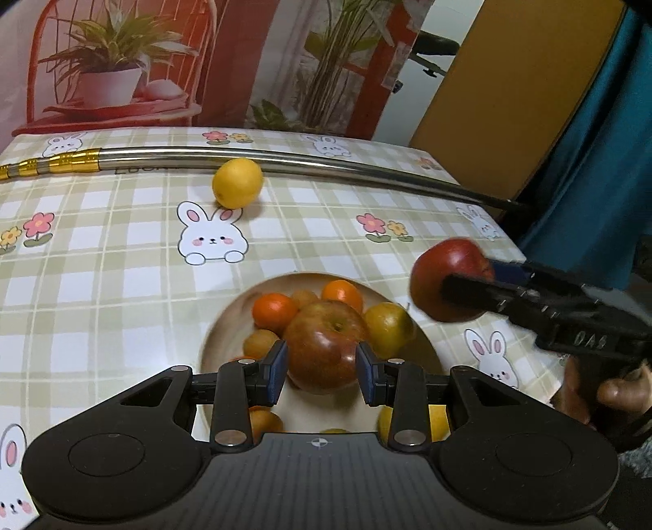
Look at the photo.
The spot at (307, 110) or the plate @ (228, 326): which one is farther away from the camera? spot at (307, 110)
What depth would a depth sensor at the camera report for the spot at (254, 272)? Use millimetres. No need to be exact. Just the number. 283
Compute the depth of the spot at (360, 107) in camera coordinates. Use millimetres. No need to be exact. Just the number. 737
